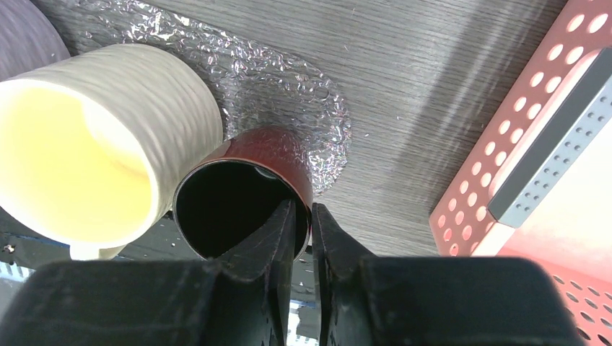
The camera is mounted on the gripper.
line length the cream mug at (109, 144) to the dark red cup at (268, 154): 140 millimeters.
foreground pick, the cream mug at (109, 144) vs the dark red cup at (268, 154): The dark red cup.
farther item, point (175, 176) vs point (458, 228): Point (458, 228).
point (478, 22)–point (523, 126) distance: 66 millimeters.
